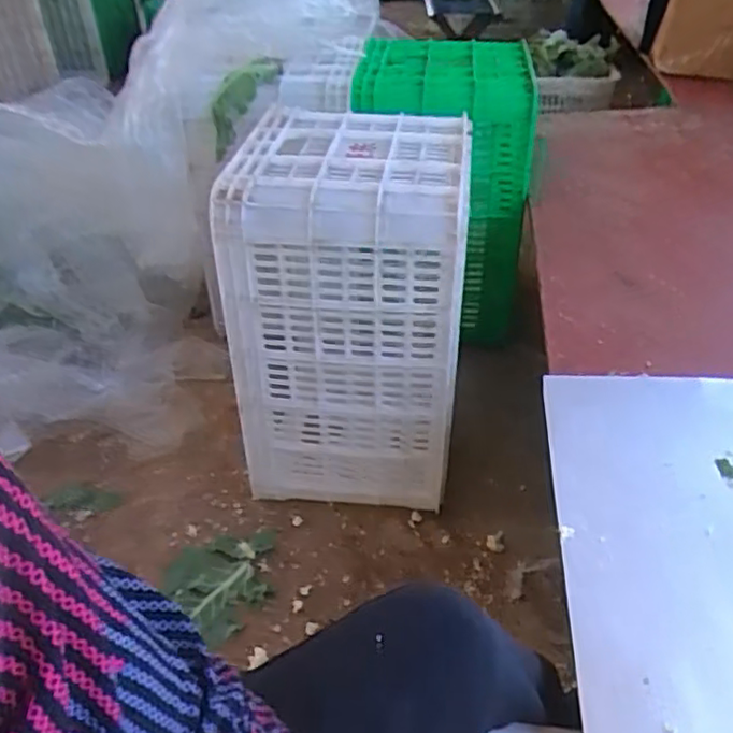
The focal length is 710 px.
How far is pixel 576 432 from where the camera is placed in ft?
2.425

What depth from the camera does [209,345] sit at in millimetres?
1346

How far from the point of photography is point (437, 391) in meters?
0.924

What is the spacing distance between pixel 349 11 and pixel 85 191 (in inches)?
22.08

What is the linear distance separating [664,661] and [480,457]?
2.040 feet

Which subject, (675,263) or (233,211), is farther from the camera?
(675,263)

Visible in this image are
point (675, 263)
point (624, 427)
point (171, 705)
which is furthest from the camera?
point (675, 263)

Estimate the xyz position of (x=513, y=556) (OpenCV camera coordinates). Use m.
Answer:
(0.208, 0.269, 1.013)

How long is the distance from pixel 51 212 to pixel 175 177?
253mm

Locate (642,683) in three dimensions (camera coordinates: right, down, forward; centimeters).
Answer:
(20.8, 23.8, 53.8)

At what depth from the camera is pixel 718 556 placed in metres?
0.622

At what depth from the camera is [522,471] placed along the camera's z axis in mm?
1132

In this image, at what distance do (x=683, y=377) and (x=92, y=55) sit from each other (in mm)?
2488

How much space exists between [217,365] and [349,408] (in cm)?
45.2

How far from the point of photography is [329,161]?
86.7 cm

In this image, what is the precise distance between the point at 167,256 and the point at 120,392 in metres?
0.268

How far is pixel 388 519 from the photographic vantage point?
1.071 m

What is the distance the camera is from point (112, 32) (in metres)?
2.511

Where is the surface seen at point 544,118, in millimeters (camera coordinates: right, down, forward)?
(370, -515, 1482)

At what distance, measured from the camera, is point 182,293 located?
139.0cm

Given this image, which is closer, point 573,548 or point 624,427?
point 573,548

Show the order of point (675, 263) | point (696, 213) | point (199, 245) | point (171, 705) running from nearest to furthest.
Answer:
1. point (171, 705)
2. point (675, 263)
3. point (696, 213)
4. point (199, 245)

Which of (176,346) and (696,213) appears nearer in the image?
(696,213)
